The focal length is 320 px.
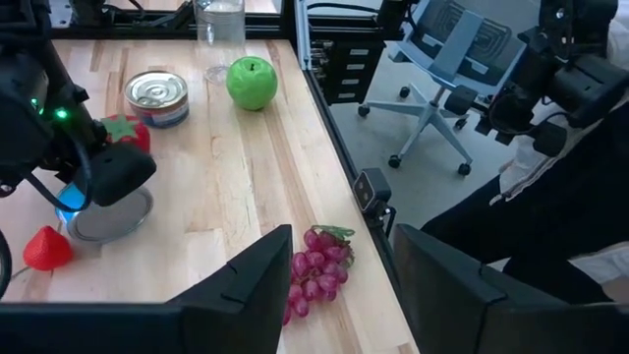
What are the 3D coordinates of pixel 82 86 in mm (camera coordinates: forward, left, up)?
(499, 373, 149)

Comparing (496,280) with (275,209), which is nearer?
(496,280)

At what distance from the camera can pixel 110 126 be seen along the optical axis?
0.389 meters

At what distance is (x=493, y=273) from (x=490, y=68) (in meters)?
1.455

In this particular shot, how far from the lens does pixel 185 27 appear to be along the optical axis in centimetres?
60.7

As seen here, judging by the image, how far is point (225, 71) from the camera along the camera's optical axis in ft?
1.816

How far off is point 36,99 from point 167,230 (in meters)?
0.186

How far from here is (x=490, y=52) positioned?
1248 millimetres

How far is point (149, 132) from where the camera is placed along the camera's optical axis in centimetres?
46.5

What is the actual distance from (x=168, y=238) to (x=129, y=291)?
0.224 ft

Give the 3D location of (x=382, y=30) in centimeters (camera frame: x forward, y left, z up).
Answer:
(73.7, -15.3, 34.7)

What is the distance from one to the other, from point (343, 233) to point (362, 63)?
1.762ft

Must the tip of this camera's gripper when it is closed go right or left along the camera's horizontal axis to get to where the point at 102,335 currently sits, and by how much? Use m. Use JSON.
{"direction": "left", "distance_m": 0.034}

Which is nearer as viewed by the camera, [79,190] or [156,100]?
[79,190]

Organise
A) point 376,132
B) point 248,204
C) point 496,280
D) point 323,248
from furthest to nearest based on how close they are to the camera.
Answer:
1. point 376,132
2. point 248,204
3. point 323,248
4. point 496,280

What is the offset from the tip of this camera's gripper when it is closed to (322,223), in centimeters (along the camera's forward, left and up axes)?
(31.3, 0.3, -3.9)

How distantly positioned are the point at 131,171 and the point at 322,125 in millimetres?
312

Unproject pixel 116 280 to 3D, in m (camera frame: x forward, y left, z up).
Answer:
(0.337, 0.215, -0.108)

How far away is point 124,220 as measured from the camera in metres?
0.372

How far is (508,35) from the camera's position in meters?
1.198

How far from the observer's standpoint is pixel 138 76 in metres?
0.472

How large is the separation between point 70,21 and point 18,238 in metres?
0.416

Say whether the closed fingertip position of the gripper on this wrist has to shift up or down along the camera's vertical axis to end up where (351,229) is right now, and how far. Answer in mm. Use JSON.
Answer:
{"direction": "down", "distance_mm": 41}

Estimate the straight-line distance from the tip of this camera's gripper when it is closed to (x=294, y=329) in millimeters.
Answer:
271

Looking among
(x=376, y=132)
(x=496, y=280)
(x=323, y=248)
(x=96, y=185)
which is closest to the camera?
(x=496, y=280)

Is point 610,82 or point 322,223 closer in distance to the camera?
point 610,82

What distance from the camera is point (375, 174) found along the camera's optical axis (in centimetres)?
42.1
